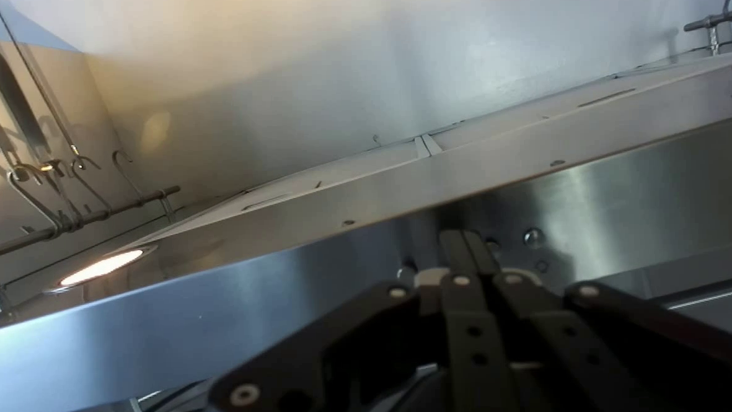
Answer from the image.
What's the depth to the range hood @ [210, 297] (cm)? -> 19.7 cm, roughly.
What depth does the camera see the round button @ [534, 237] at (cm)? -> That's 17.7 cm.
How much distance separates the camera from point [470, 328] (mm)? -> Depth: 97 mm.
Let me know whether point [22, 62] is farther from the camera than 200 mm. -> Yep.
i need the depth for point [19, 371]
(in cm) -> That's 21.2 cm.
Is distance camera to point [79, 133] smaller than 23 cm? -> Nope.
